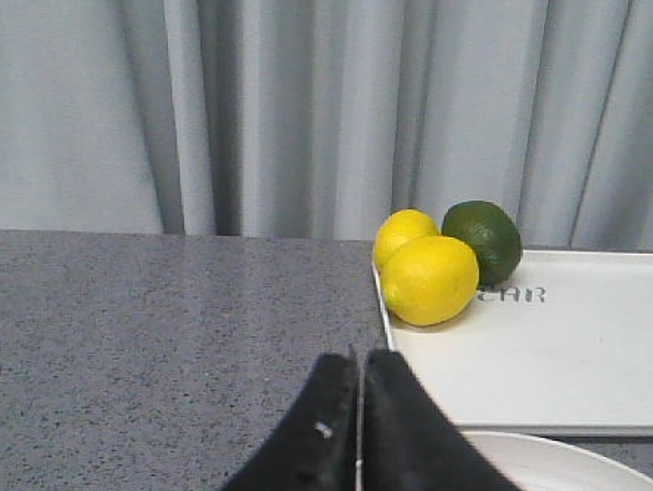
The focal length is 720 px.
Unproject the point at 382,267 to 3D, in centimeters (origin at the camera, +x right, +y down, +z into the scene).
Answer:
(4.6, 1.8, 59.7)

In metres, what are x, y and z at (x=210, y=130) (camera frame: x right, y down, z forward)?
(-0.114, -0.113, 0.715)

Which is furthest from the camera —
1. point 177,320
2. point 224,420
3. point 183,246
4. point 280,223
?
point 280,223

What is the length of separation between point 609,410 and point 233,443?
23.2cm

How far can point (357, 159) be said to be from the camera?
2.302 ft

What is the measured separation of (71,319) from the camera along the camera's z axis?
556 mm

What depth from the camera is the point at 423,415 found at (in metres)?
0.10

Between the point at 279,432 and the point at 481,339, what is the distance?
45.5 cm

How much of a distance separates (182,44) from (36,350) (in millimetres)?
304

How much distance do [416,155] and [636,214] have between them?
24.1 centimetres

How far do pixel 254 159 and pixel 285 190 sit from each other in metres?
0.05

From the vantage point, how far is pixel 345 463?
0.307 ft

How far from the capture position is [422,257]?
0.53 metres

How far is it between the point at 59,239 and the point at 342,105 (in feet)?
0.98

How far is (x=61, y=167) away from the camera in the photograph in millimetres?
707

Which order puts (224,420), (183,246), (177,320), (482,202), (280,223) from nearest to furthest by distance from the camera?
1. (224,420)
2. (177,320)
3. (482,202)
4. (183,246)
5. (280,223)

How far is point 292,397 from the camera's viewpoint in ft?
1.52

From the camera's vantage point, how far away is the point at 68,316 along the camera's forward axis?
56.1cm

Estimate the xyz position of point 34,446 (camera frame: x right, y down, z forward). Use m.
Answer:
(-0.162, 0.112, 0.416)

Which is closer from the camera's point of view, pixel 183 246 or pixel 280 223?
pixel 183 246

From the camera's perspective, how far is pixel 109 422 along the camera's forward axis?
0.44 m

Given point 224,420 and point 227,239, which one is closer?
point 224,420

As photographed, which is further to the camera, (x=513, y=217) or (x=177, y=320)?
(x=513, y=217)
